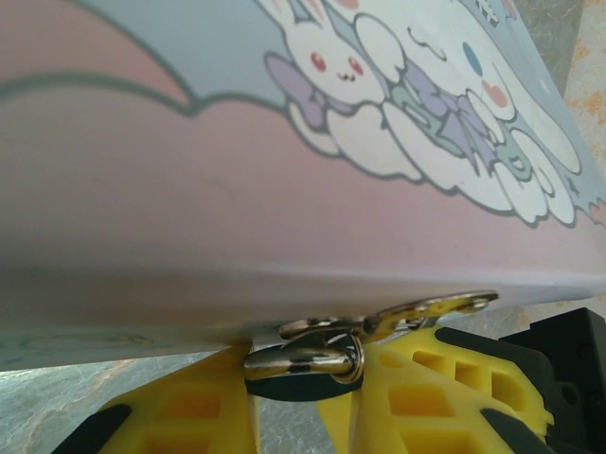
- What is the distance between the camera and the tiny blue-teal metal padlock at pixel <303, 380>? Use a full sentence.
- The camera sees the tiny blue-teal metal padlock at pixel <303, 380> at a depth of 0.074 m.
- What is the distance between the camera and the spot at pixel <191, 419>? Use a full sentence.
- The camera sees the spot at pixel <191, 419> at a depth of 0.060 m.
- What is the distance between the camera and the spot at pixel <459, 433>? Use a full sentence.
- The camera sees the spot at pixel <459, 433> at a depth of 0.057 m.
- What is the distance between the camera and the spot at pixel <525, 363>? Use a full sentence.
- The camera sees the spot at pixel <525, 363> at a depth of 0.120 m.
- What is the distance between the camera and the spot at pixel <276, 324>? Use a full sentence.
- The camera sees the spot at pixel <276, 324> at a depth of 0.066 m.
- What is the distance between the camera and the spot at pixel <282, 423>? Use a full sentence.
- The camera sees the spot at pixel <282, 423> at a depth of 0.242 m.
